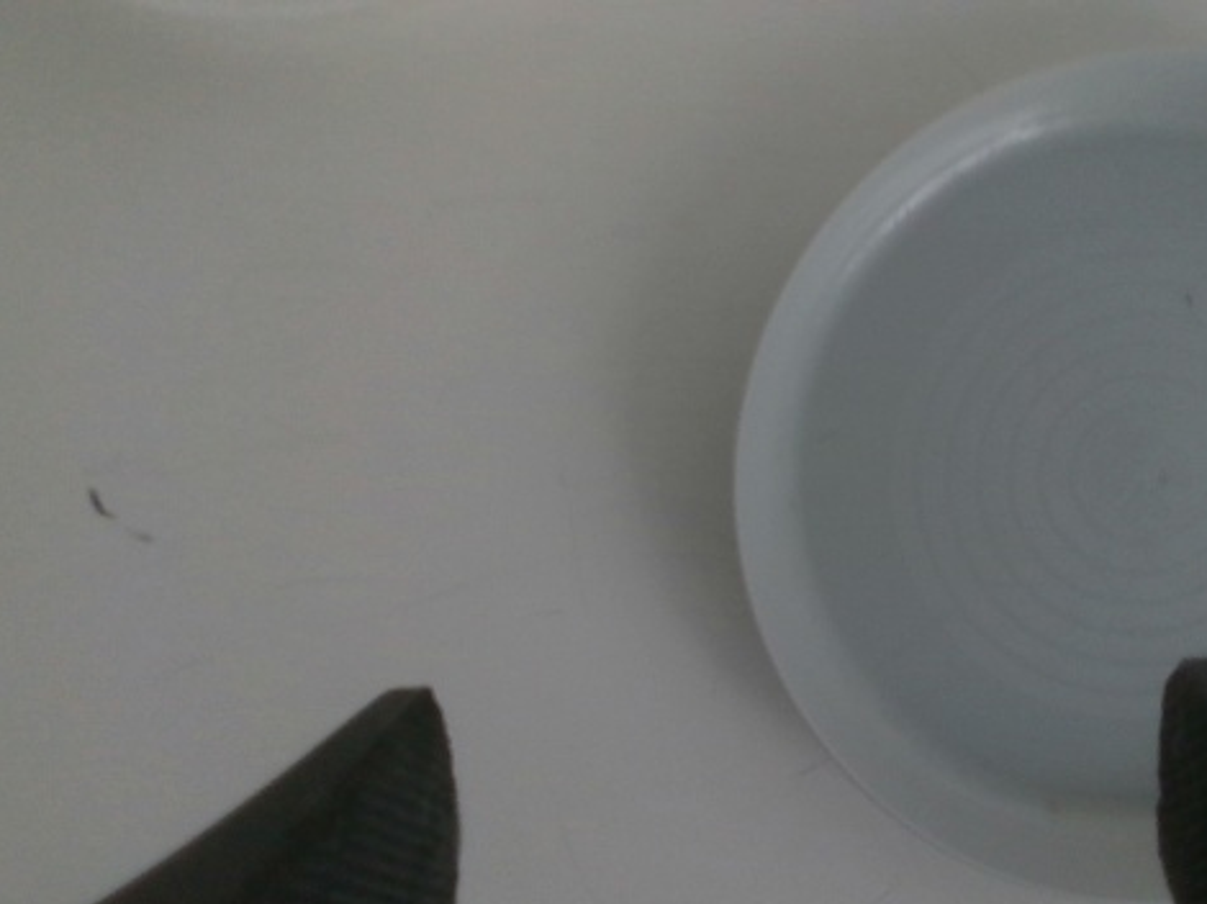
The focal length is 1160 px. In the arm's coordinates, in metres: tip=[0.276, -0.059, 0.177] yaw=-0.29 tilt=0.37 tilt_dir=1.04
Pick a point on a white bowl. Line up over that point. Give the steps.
White bowl: at (1164, 425)
Going straight down, the gripper lands at: (741, 603)
Offset right in the picture: about 0.096 m
Offset up in the picture: about 0.037 m
Picture right, in the arm's axes = (cos(yaw), sin(yaw)) = (cos(-0.29), sin(-0.29)) = (0.958, -0.286)
Picture up, in the arm's axes = (-sin(yaw), cos(yaw)) = (0.286, 0.958)
Move = offset right * picture right + offset up * picture up = 0.096 * (0.958, -0.286) + 0.037 * (0.286, 0.958) = (0.103, 0.008) m
New position = tip + move = (0.276, -0.059) + (0.103, 0.008) = (0.379, -0.051) m
Length of the move = sqrt(0.103^2 + 0.008^2) = 0.103 m
Already lined up (within 0.02 m)? 0.103 >= 0.02, so no
